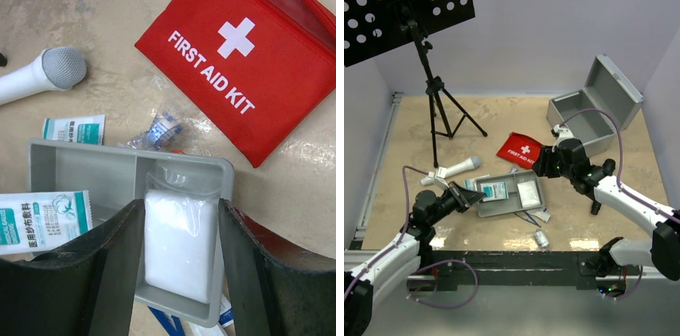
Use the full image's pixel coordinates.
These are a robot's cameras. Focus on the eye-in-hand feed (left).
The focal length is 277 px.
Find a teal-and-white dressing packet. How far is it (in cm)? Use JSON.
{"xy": [30, 221], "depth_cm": 23.9}
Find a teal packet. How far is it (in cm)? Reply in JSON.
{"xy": [74, 129], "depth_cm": 34.3}
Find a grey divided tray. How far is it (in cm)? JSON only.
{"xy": [230, 175], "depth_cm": 21.0}
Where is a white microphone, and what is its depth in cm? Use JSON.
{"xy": [23, 80], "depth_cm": 33.7}
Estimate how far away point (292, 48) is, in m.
0.221
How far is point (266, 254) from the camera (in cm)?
7.3
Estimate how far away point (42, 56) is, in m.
0.310
